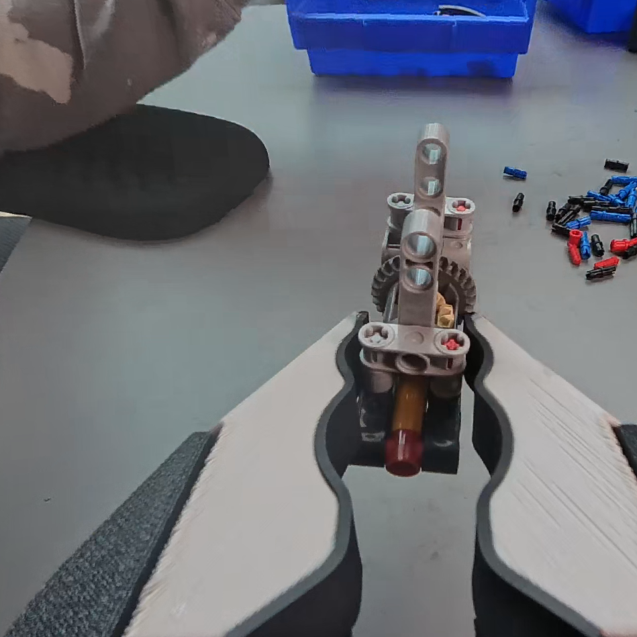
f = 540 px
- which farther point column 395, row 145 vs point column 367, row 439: point column 395, row 145
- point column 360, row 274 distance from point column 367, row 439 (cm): 20.0
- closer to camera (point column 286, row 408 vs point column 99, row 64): point column 286, row 408
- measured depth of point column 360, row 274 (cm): 30.5
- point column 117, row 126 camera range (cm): 42.8
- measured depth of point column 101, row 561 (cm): 7.5
